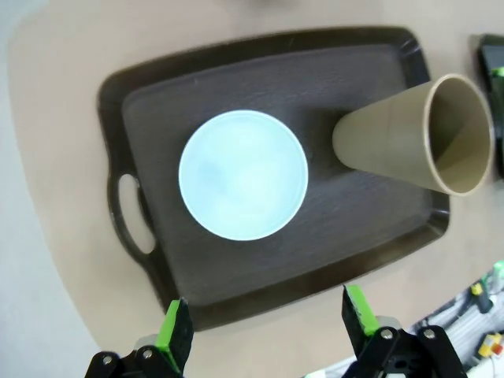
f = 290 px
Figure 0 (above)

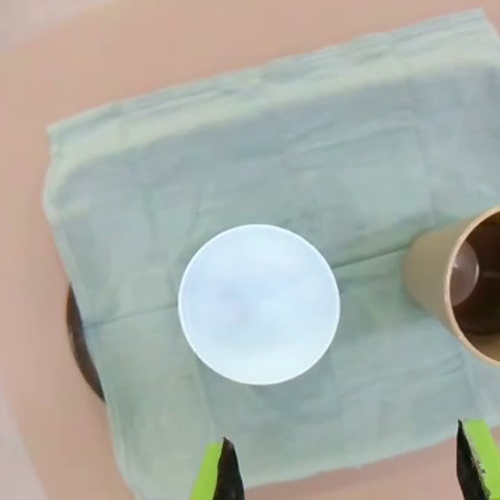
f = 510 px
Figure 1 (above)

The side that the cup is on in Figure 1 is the right.
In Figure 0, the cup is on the right.
